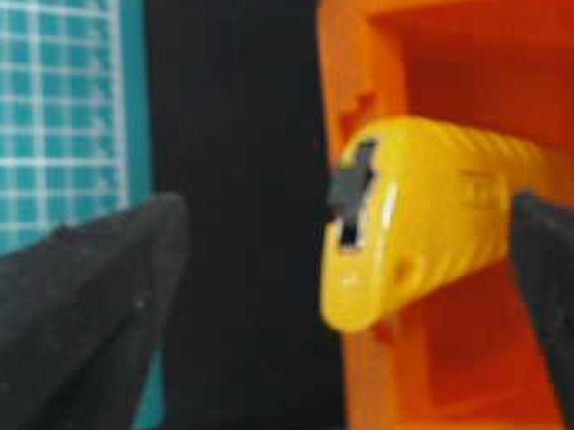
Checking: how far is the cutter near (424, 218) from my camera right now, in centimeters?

19.2cm

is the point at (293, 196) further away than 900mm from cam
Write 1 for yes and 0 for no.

0

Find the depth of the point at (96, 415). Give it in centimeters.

12.3cm

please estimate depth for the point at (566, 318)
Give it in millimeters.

134mm

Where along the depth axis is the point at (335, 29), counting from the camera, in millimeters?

216mm

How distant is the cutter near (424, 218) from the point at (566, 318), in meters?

0.060m

